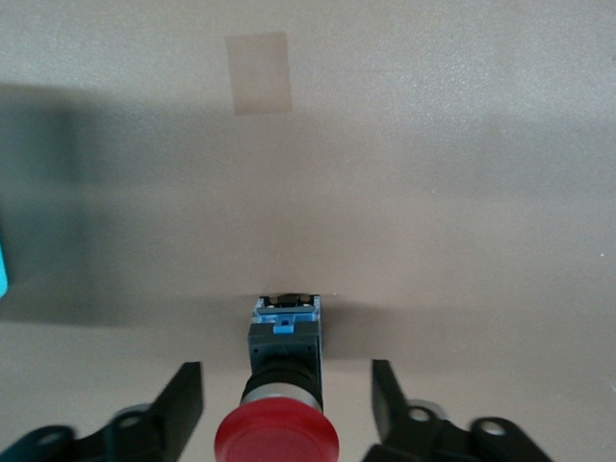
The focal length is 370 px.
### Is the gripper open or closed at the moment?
It's open, with a clear gap between the two fingers.

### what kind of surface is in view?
Plain, smooth greyish-beige surface

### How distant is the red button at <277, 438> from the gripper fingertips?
~5.7 centimeters

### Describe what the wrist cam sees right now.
A red mushroom-head push button with a black and blue body lies on a plain greyish-beige surface, between two black gripper fingers at the bottom of the view. A bit of something bright blue shows at the left edge. There's a faint tan rectangular patch on the surface near the top, and soft shadows across the middle.

